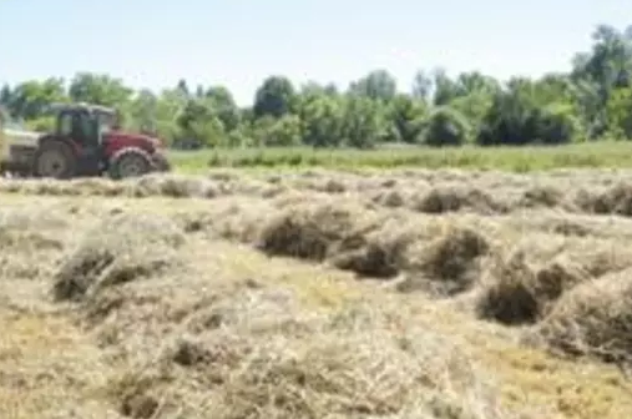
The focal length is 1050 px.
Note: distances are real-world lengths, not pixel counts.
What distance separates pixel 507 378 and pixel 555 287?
6.68ft

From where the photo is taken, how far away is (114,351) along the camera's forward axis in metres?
7.04

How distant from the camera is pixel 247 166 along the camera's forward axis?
4153 centimetres

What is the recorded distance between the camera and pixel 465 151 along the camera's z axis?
45.3 m

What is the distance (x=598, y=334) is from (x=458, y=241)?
3.25 m

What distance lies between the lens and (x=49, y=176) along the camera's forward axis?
94.9 feet

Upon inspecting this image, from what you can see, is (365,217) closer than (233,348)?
No

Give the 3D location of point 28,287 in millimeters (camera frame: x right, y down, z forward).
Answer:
(-2793, 756, 10115)

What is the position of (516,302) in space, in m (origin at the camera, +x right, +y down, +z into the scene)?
(1.60, 0.74, 8.38)

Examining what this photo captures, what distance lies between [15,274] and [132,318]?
348cm

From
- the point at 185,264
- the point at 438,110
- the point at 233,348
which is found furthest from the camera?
the point at 438,110

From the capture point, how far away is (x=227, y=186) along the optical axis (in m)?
23.7

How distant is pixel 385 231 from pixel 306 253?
1332 mm

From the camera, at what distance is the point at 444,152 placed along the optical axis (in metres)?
44.4

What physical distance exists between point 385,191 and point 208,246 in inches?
303

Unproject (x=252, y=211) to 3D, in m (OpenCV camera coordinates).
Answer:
(-0.90, 0.03, 14.86)

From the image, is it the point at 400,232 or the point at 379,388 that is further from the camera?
the point at 400,232

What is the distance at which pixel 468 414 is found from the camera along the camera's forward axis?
4734 millimetres

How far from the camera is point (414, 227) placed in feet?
36.5

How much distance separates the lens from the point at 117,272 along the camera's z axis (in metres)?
9.14

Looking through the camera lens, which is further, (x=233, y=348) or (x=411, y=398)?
(x=233, y=348)

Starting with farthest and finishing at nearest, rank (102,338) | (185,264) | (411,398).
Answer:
(185,264) → (102,338) → (411,398)

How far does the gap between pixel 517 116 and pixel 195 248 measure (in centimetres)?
5832
